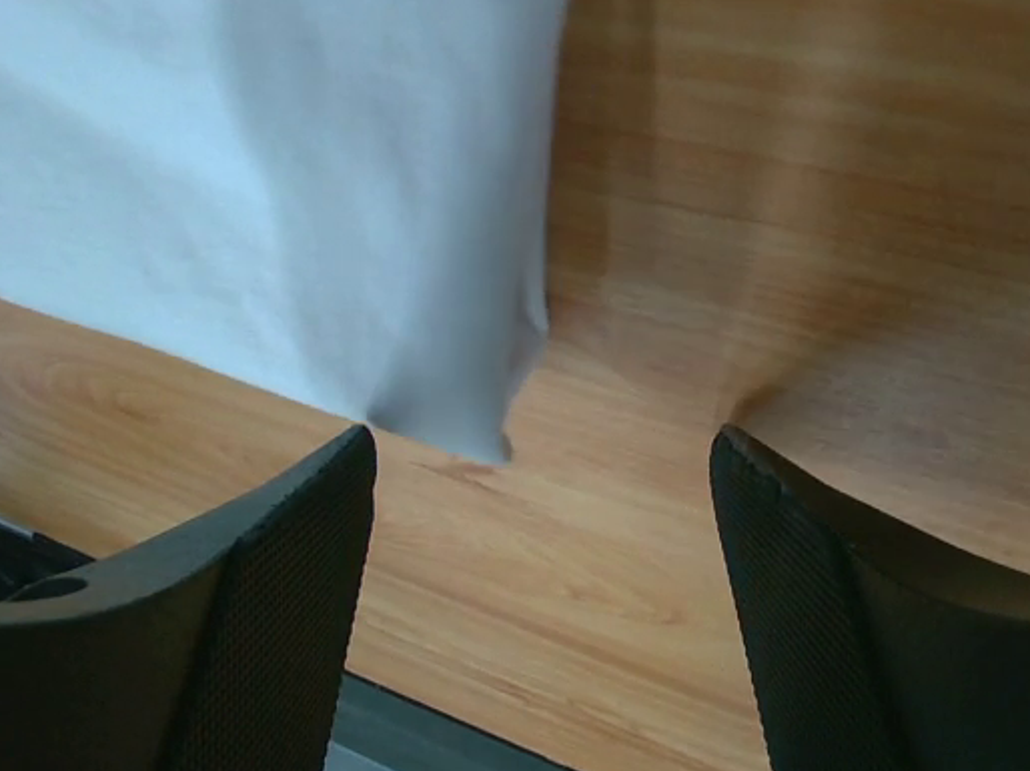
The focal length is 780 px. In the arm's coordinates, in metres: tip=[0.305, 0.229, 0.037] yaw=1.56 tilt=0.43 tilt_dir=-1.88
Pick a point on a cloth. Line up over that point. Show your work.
Cloth: at (235, 99)
Spot straight below the gripper: (576, 386)
Gap right in the picture ≈ -0.048 m
Gap up in the picture ≈ 0.063 m
Picture right, in the arm's axes = (cos(yaw), sin(yaw)) = (cos(1.56), sin(1.56)) = (0.011, 1.000)
Picture up, in the arm's axes = (-sin(yaw), cos(yaw)) = (-1.000, 0.011)
Move = gap right * picture right + gap up * picture up = -0.048 * (0.011, 1.000) + 0.063 * (-1.000, 0.011) = (-0.064, -0.047) m
Goal = tip + move = (0.305, 0.229) + (-0.064, -0.047) = (0.241, 0.182) m
Distance to move = sqrt((-0.064)^2 + (-0.047)^2) = 0.079 m
Lined up before moving (within 0.02 m)? 0.079 >= 0.02, so no
